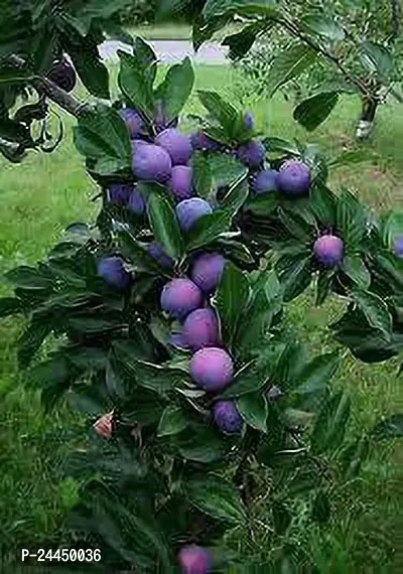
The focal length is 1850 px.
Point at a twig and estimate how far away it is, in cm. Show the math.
Position in the image: (53, 92)
Endpoints: (9, 57), (83, 114)
Apparent size = √((83 − 9)² + (114 − 57)²) = 93 px
True size ≈ 10.7 cm
Distance = focal length × true size / apparent size = 1850 × 10.7 / 93 = 212.8 cm
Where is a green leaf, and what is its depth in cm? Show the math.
Position in the image: (231, 300)
Endpoints: (227, 345), (235, 266)
Apparent size = √((235 − 227)² + (345 − 266)²) = 79 px
True size ≈ 7.7 cm
Distance = focal length × true size / apparent size = 1850 × 7.7 / 79 = 180.3 cm
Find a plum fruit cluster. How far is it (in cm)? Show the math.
Position in the image: (203, 265)
Endpoints: (194, 132), (211, 567)
Apparent size = √((211 − 194)² + (567 − 132)²) = 435 px
True size ≈ 44.2 cm
Distance = focal length × true size / apparent size = 1850 × 44.2 / 435 = 188.0 cm
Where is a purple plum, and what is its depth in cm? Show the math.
Position in the image: (212, 369)
Endpoints: (200, 349), (224, 388)
Apparent size = √((224 − 200)² + (388 − 349)²) = 46 px
True size ≈ 4.3 cm
Distance = focal length × true size / apparent size = 1850 × 4.3 / 46 = 172.9 cm
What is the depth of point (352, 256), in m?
1.975
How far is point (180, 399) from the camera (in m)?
1.787
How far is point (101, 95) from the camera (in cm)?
212.4
